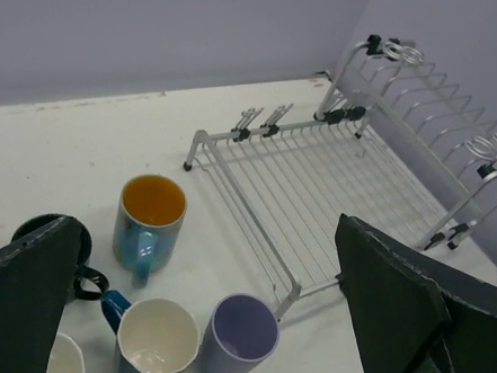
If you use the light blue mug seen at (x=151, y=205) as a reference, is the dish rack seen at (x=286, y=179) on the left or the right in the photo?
right
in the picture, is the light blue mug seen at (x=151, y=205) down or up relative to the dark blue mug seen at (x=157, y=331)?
up
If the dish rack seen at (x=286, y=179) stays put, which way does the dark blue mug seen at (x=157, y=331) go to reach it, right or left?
right
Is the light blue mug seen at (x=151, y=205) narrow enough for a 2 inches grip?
nope
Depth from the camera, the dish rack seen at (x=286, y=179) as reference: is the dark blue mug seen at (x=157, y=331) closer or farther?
closer
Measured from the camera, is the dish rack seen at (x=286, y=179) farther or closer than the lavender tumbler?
farther
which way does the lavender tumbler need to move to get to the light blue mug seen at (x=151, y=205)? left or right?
left
